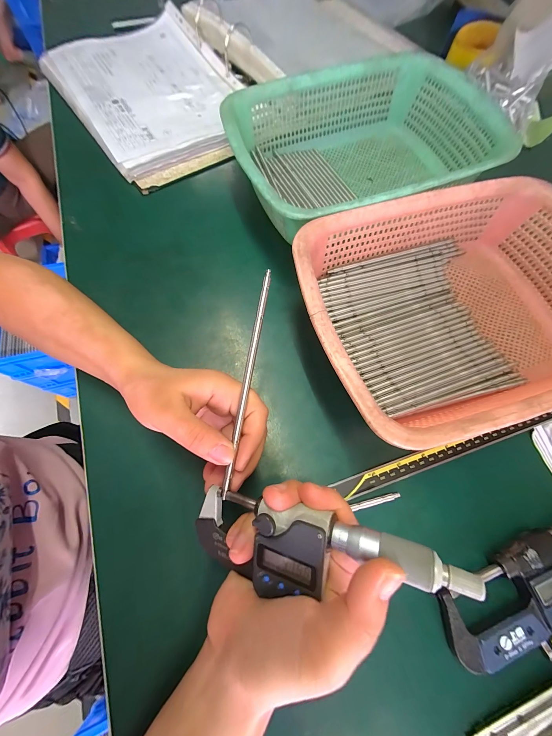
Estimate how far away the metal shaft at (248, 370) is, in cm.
19.1
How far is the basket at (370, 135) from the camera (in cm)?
33.5
